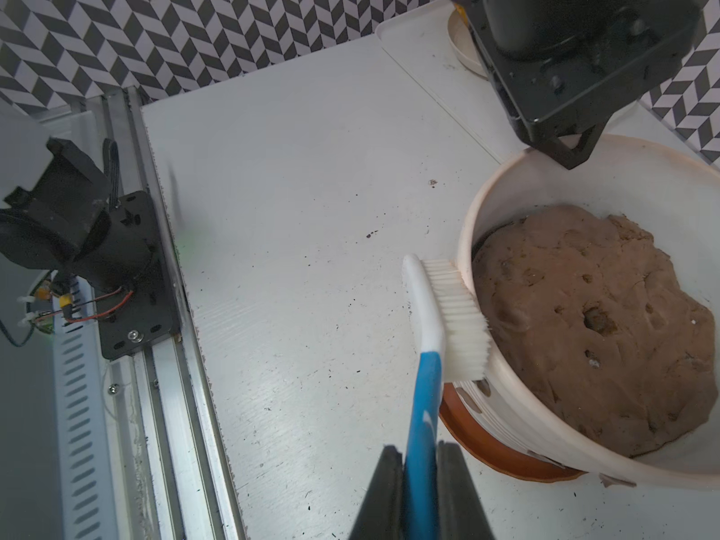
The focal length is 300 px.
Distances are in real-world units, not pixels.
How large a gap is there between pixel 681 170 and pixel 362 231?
0.288 m

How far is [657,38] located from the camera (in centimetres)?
11.4

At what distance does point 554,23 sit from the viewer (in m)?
0.121

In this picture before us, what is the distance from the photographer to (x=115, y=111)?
491 millimetres

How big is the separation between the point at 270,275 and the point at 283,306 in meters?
0.040

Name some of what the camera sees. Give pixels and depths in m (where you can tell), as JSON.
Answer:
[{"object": "round orange-brown saucer", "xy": [487, 444]}, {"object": "white-bristled scrub brush", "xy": [430, 337], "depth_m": 0.111}, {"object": "brown soil mound", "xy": [603, 327], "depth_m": 0.183}]

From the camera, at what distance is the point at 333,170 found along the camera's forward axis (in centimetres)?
42.0

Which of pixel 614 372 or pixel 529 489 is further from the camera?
pixel 529 489

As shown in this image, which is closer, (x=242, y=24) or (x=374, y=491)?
(x=374, y=491)

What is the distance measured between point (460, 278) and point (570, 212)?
0.470ft

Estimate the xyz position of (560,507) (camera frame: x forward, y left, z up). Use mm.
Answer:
(242, -178, -198)

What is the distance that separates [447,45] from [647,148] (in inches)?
17.54

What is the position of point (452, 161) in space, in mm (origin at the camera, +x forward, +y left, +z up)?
(411, -132, 140)

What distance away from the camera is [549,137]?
144 mm

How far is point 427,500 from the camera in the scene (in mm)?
71

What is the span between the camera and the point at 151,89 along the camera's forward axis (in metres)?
0.517

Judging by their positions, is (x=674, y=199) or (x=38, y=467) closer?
(x=674, y=199)

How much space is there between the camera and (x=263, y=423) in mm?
298
